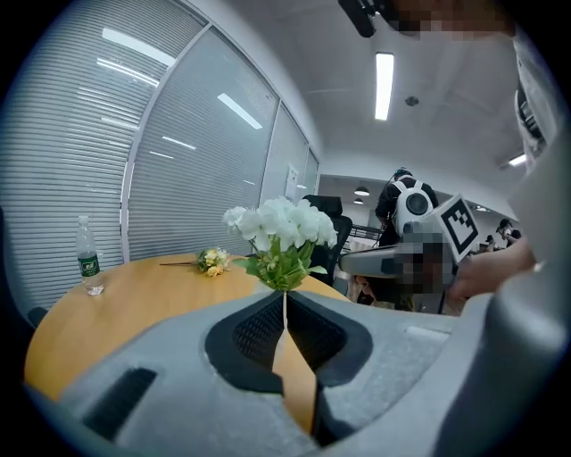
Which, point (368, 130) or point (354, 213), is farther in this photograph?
point (354, 213)

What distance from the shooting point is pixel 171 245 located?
2.249ft

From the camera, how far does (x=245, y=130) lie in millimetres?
991

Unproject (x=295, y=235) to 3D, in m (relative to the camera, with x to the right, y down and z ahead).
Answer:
(0.010, 0.008, 0.139)

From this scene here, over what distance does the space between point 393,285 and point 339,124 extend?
3.844 metres

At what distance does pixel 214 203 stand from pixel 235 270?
0.572 metres

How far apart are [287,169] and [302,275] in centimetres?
183.0

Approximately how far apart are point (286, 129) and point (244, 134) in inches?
32.18

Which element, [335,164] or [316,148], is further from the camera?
[335,164]

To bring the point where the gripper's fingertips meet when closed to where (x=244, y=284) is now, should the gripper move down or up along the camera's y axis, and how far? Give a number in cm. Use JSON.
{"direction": "down", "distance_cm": 17.8}

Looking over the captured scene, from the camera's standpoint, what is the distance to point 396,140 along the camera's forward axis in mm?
2453

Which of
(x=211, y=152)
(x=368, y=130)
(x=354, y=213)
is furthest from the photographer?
(x=354, y=213)

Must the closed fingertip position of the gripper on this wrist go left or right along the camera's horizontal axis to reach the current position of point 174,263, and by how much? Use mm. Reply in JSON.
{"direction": "left", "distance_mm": 534}

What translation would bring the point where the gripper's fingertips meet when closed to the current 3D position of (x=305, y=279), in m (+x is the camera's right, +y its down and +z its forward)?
(0.086, 0.206, 0.522)

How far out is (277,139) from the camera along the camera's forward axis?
1.422 metres

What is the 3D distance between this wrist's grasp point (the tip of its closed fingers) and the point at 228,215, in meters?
0.119

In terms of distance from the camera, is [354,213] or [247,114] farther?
[354,213]

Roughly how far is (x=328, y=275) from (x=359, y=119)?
3.400 m

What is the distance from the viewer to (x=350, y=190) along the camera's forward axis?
4432mm

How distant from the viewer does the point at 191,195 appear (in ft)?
2.457

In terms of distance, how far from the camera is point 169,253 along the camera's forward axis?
0.674 meters

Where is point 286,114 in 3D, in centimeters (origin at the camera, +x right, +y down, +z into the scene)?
(0.5, -146.7, 145.3)

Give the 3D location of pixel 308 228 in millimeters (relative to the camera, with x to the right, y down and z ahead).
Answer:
(24, 2, 144)

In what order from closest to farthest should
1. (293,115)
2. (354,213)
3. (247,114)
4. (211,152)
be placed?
(211,152), (247,114), (293,115), (354,213)

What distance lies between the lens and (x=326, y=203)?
3.492 ft

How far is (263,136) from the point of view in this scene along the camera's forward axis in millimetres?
1200

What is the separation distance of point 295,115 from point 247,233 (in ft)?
7.198
